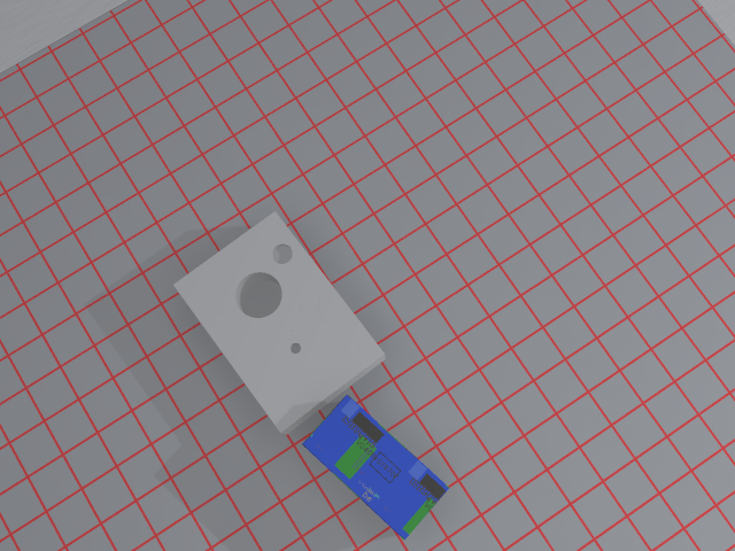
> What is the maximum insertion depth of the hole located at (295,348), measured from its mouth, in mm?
8
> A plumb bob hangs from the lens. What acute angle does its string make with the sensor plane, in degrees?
77
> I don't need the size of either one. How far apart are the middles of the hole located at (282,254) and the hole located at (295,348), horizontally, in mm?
87
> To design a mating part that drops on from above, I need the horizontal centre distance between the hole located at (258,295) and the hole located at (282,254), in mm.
43
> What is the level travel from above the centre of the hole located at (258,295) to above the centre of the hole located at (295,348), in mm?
59
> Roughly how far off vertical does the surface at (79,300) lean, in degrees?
90
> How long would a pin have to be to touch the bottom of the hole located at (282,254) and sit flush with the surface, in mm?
6
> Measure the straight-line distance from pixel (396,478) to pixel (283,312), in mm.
176
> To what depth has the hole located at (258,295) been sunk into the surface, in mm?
35
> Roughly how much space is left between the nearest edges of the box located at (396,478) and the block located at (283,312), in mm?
11
